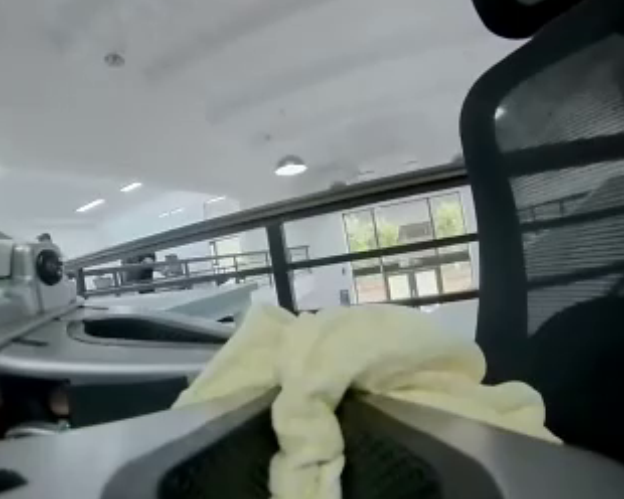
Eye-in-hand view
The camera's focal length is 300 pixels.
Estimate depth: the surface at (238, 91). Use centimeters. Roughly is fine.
449 cm.

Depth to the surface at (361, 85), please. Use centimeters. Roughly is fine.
468 cm.

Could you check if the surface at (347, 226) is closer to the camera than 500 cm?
Nope.

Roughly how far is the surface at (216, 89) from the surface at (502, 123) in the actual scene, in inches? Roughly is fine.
197 in.

